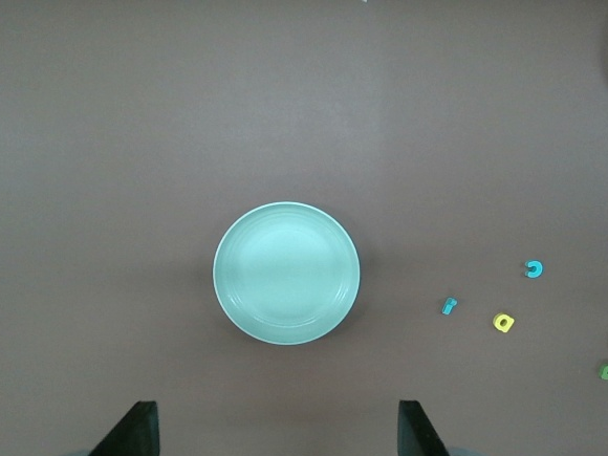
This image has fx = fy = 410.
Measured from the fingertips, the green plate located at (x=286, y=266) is 409 mm away.
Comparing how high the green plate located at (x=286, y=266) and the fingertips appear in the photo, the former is higher.
